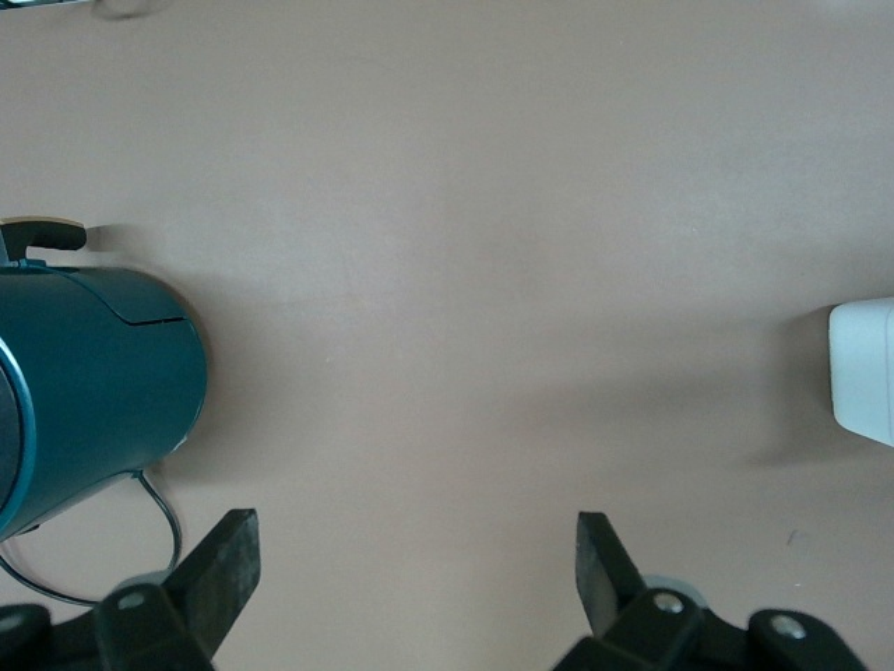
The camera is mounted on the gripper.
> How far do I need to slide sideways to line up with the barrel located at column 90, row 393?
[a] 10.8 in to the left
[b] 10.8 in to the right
[a] 10.8 in to the left
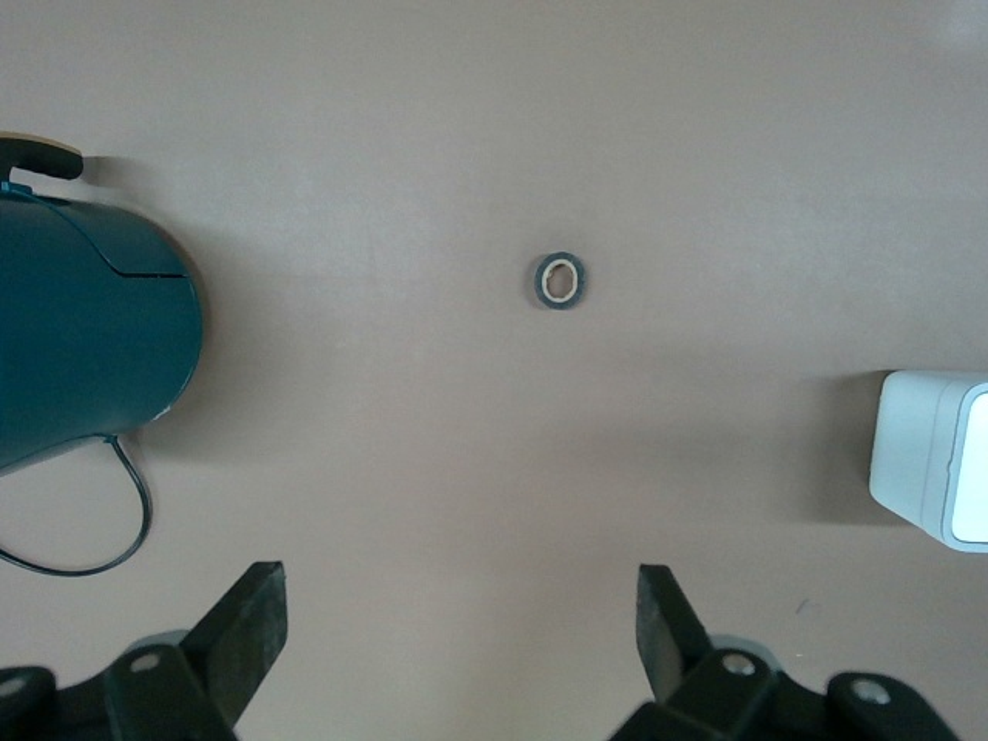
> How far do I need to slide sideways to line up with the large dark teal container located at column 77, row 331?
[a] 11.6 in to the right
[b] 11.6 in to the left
[b] 11.6 in to the left
